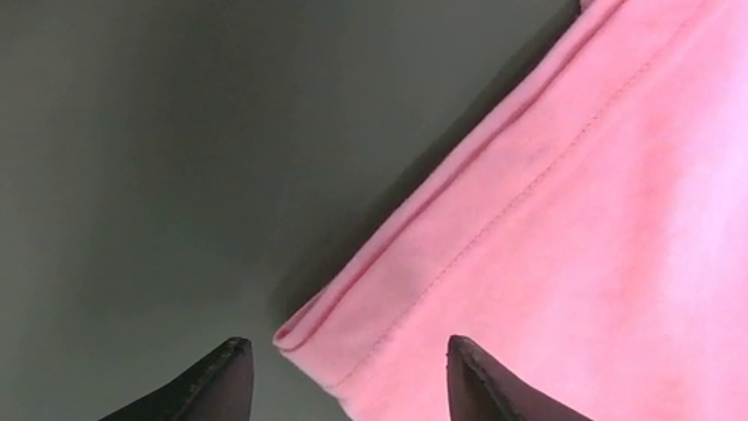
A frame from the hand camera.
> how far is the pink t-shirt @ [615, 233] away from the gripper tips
Approx. 96 mm
